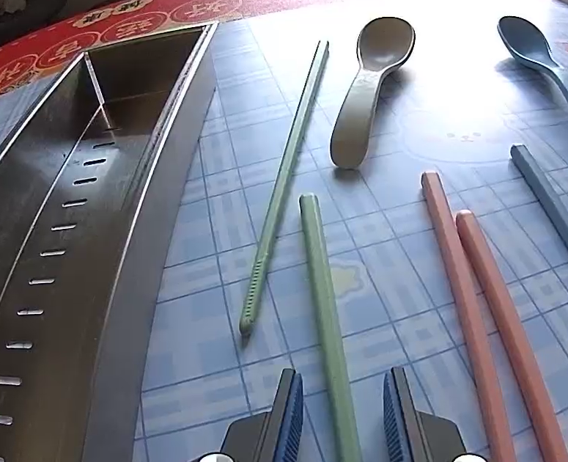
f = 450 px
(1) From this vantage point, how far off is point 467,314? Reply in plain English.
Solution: Point 467,314 has a depth from the camera of 13.6 cm.
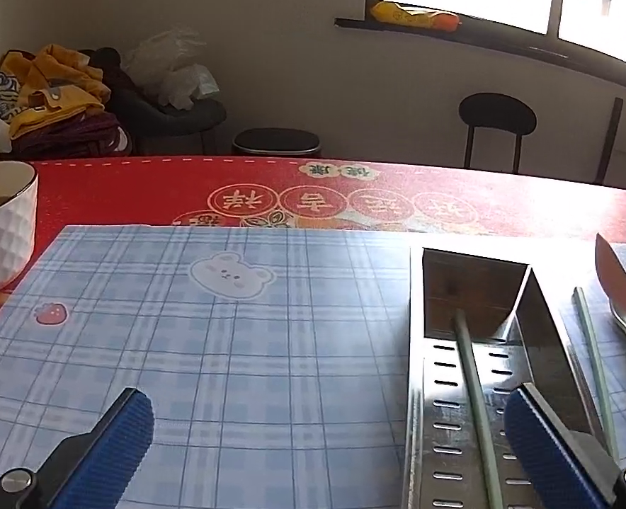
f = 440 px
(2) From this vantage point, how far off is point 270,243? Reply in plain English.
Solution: Point 270,243 has a depth from the camera of 36.9 cm.
